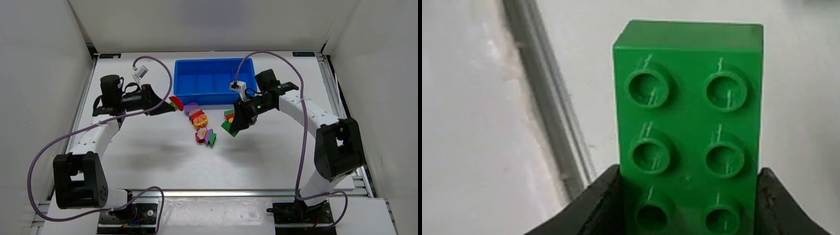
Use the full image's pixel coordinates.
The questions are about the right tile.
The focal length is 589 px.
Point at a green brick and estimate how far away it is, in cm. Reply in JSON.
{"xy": [689, 101], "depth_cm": 12.4}
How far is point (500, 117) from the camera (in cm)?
40.3
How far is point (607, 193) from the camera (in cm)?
12.3
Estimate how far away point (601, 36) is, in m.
0.344
